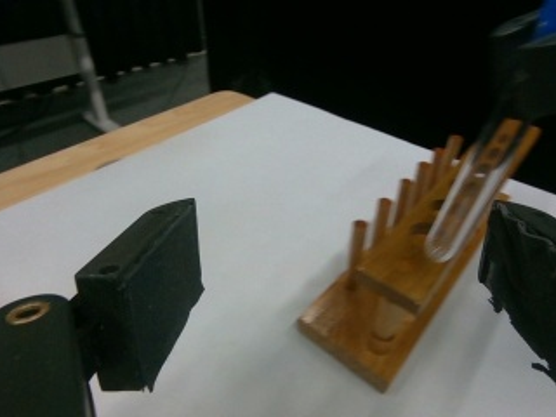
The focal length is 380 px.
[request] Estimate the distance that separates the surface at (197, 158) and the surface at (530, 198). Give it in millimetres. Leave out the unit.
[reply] 354
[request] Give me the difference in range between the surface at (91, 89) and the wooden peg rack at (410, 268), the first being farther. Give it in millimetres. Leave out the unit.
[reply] 1445
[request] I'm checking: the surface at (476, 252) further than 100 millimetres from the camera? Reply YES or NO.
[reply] YES.
